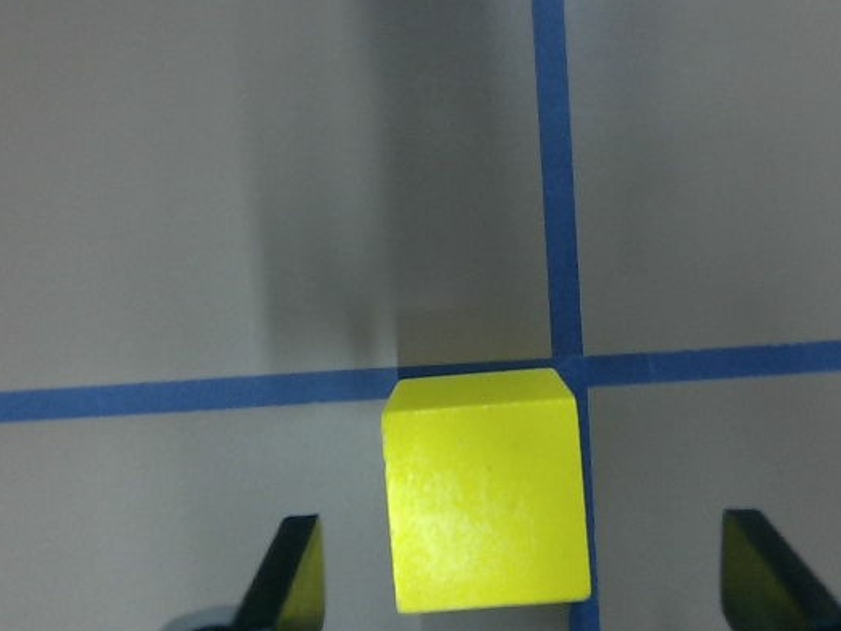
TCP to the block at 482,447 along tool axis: 0.03 meters
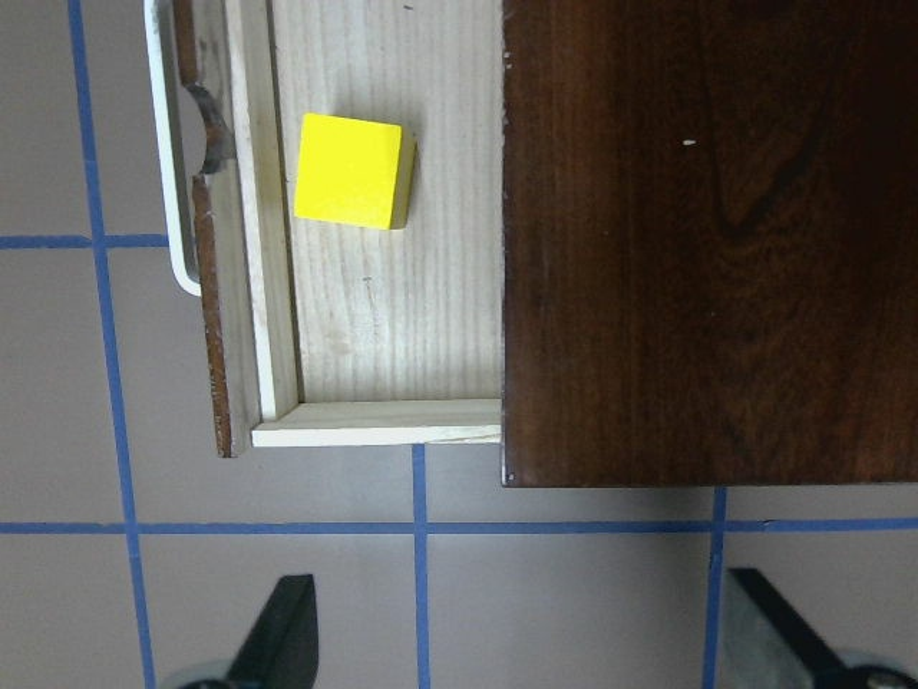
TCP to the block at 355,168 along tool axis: 0.18 meters
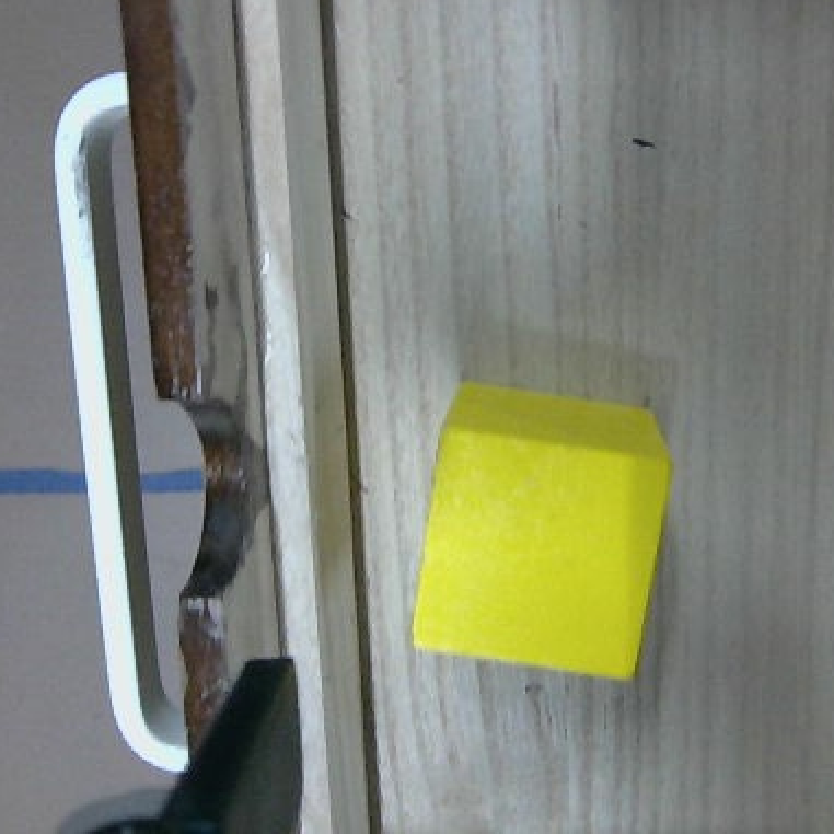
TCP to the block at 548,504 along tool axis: 0.05 meters
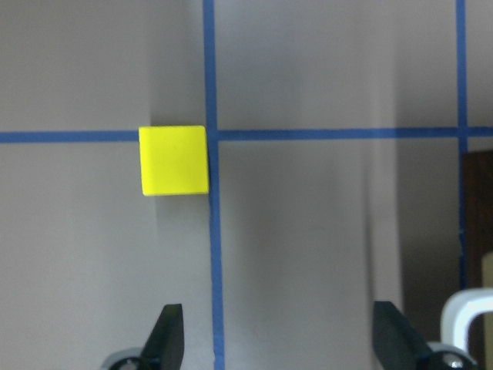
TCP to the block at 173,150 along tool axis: 0.12 meters
